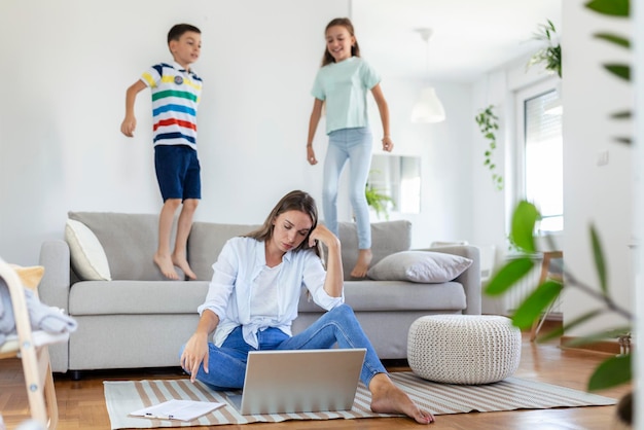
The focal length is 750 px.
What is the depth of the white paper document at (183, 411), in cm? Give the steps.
Edge pixels: (128, 415), (225, 404)
Real span parallel to the image plane ≈ 30.4 cm
Span in the image = √((225 − 128)² + (415 − 404)²) = 98 px
Depth = focal length × real span ÷ span in the image = 750 × 30.4 ÷ 98 = 232.7 cm
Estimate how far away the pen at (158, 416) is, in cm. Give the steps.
Edge pixels: (145, 415), (173, 417)
Real span parallel to the image plane ≈ 8.4 cm
Span in the image = √((173 − 145)² + (417 − 415)²) = 28 px
Depth = focal length × real span ÷ span in the image = 750 × 8.4 ÷ 28 = 225.0 cm
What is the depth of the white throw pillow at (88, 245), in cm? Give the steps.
Edge pixels: (77, 220), (92, 280)
Real span parallel to the image plane ≈ 27.2 cm
Span in the image = √((92 − 77)² + (280 − 220)²) = 62 px
Depth = focal length × real span ÷ span in the image = 750 × 27.2 ÷ 62 = 329.0 cm
